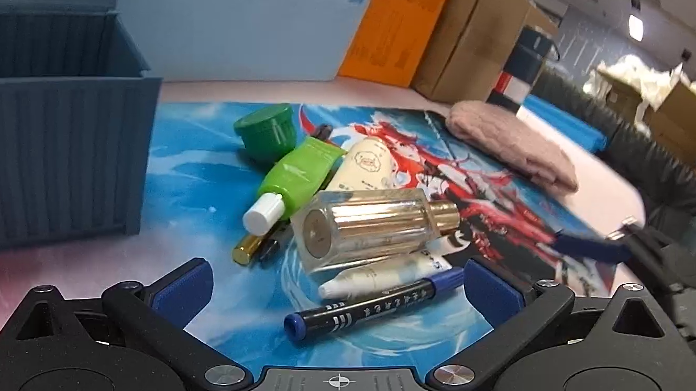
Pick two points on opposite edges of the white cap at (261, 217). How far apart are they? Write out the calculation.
True span ~ 2.8 cm
Endpoints: (248, 232), (281, 195)
Span in pixels = sqrt((281 - 248)**2 + (232 - 195)**2) = 50 px
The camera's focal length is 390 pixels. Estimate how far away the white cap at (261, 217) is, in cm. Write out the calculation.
Depth = focal length * true span / span in pixels = 390 * 2.8 / 50 = 21.8 cm
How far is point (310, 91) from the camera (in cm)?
49.5
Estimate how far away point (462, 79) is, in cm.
71.6
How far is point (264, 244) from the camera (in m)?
0.223
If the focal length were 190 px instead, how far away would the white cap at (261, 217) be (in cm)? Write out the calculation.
Depth = focal length * true span / span in pixels = 190 * 2.8 / 50 = 10.6 cm
